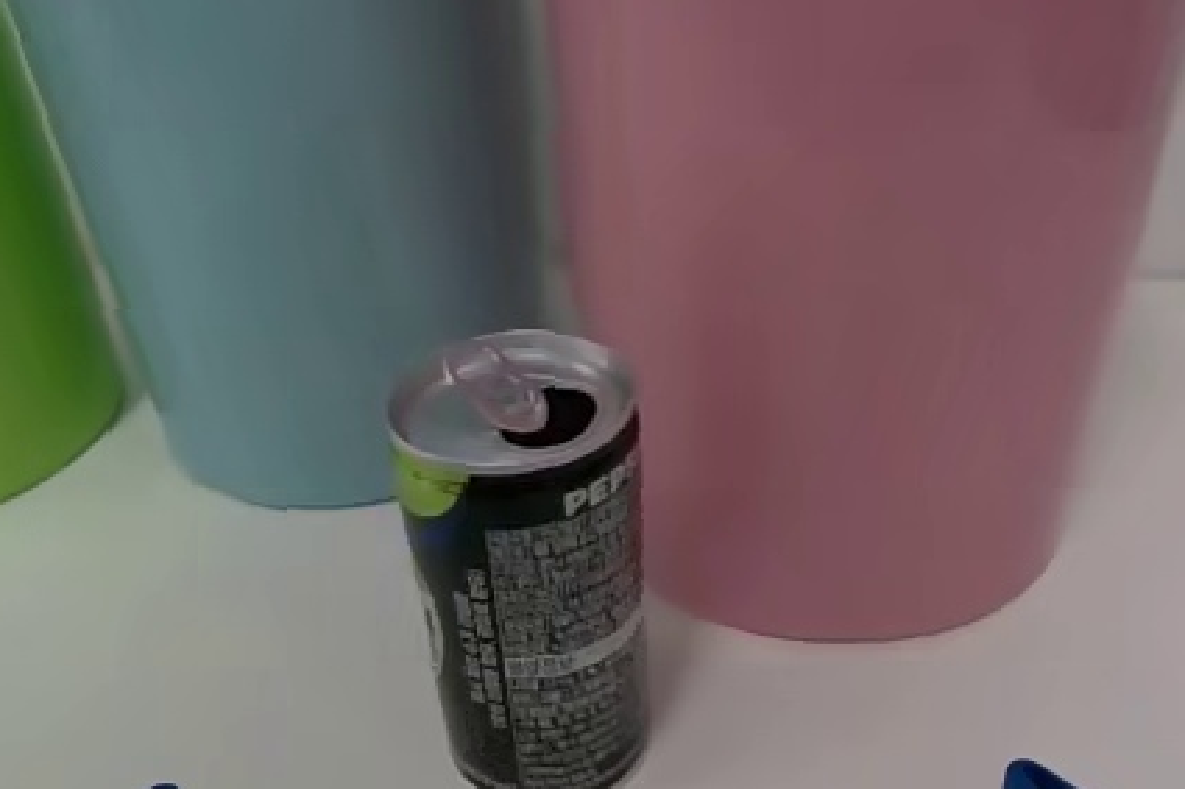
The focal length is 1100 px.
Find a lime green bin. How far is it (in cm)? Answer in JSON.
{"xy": [1, 269], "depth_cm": 36.2}
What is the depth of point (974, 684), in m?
0.290
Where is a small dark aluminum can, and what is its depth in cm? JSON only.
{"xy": [528, 572], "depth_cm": 22.0}
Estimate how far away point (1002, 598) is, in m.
0.310
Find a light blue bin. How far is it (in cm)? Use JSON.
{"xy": [283, 68], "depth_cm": 28.8}
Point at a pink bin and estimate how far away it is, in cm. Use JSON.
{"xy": [876, 126], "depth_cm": 22.1}
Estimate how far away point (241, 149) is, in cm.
29.9
